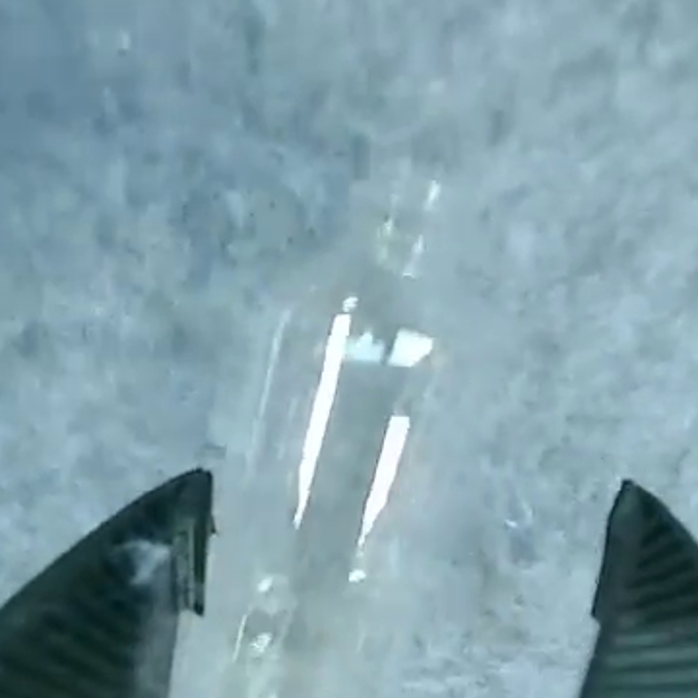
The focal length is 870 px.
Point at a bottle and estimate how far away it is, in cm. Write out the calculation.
Position in the image: (322, 495)
Opposite edges: (217, 473), (428, 489)
Span in pixels = √((428 − 217)² + (489 − 473)²) = 212 px
Physical span ≈ 4.3 cm
Depth = focal length × physical span ÷ span in pixels = 870 × 4.3 ÷ 212 = 17.6 cm
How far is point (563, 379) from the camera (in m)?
0.173
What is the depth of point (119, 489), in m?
0.178
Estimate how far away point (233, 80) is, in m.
0.153
